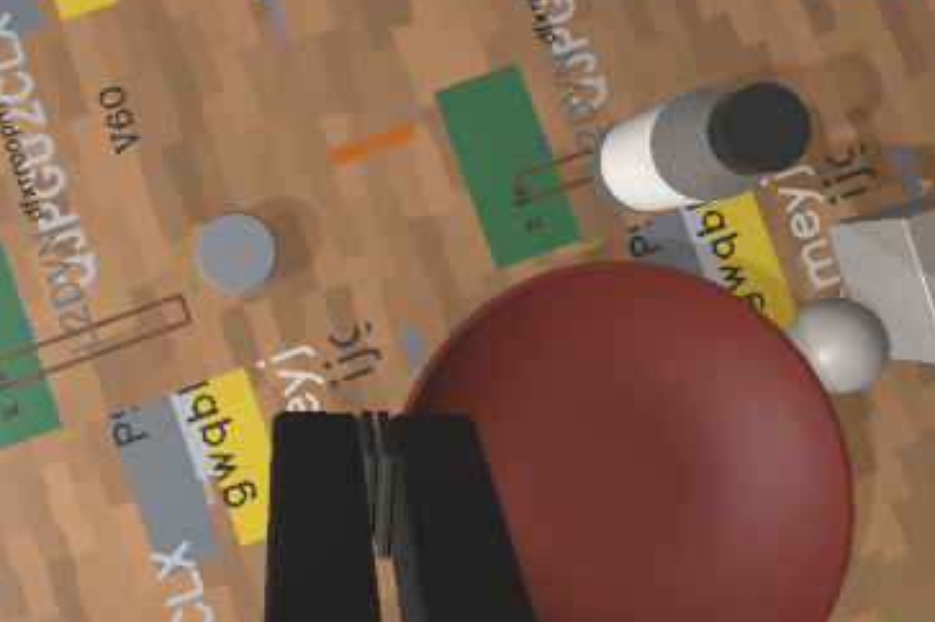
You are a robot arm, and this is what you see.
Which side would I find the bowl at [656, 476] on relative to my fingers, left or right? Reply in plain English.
The bowl at [656, 476] is positioned to the gripper's right.
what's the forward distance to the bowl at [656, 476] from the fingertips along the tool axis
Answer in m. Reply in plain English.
The along-axis distance from the fingertips to the bowl at [656, 476] works out to 0.262 m.
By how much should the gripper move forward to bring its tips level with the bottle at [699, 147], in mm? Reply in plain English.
Projected onto the approach axis, the distance from the fingertips to the bottle at [699, 147] comes to 214 mm.
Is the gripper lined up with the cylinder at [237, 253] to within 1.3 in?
No.
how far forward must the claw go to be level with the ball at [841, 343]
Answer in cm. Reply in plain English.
The fingertips would come level with the ball at [841, 343] after a forward move of 25.4 cm.
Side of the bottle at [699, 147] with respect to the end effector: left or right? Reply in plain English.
Aligning the TCP with the bottle at [699, 147] requires a shift to the right.
